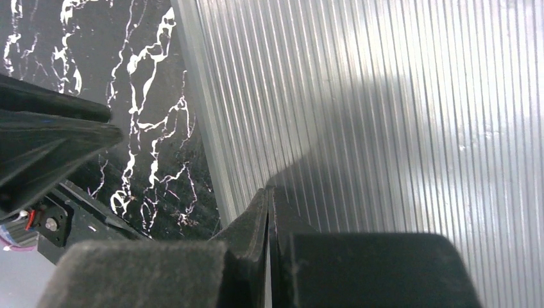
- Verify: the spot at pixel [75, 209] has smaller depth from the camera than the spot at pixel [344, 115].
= No
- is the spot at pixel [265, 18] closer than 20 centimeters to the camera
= Yes
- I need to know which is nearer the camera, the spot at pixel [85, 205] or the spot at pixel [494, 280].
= spot at pixel [494, 280]
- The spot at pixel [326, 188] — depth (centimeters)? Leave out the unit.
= 15.1
